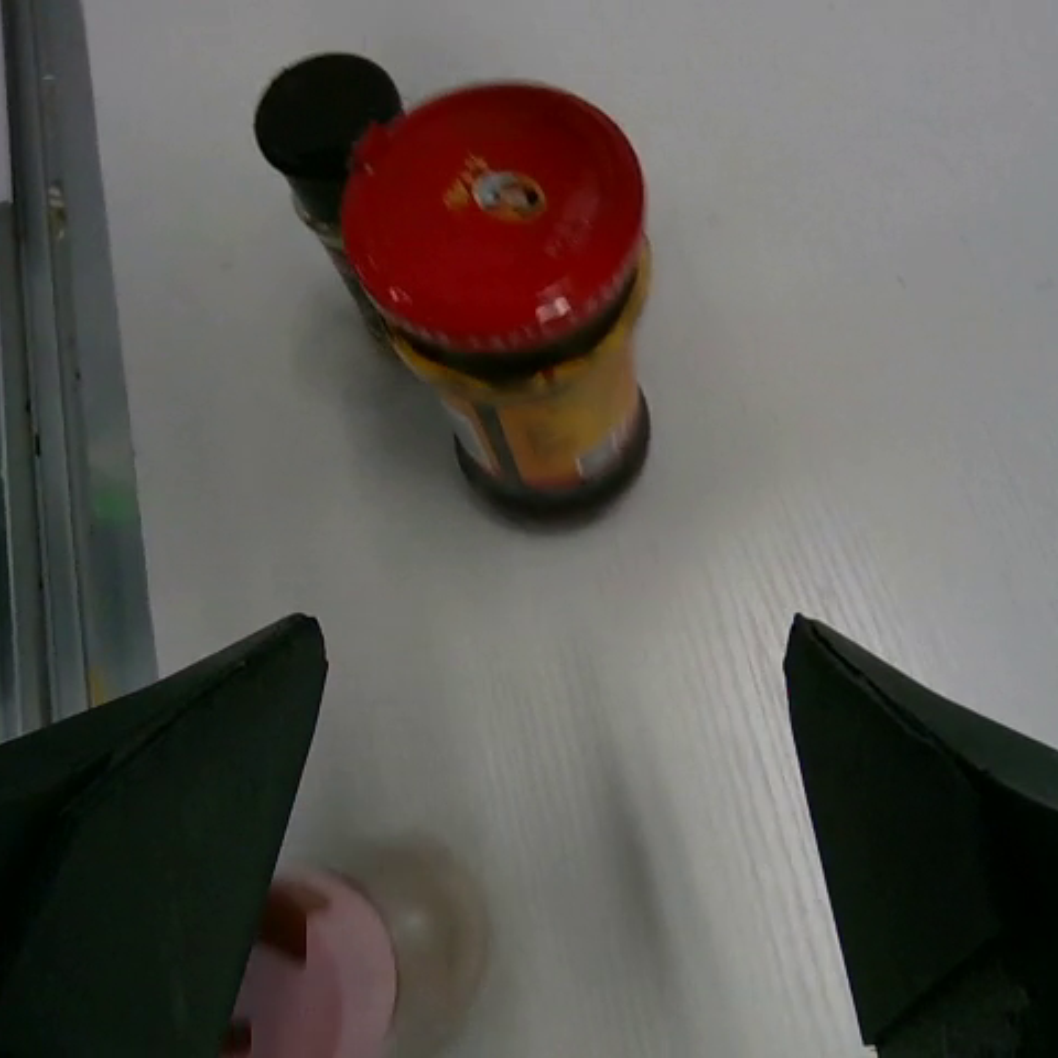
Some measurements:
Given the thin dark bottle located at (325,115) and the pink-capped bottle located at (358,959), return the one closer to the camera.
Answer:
The pink-capped bottle
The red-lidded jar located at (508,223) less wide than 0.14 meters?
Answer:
Yes
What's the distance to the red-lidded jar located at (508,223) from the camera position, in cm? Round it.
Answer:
18 centimeters
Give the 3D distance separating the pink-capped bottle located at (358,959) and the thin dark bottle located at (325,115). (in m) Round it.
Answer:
0.21 meters
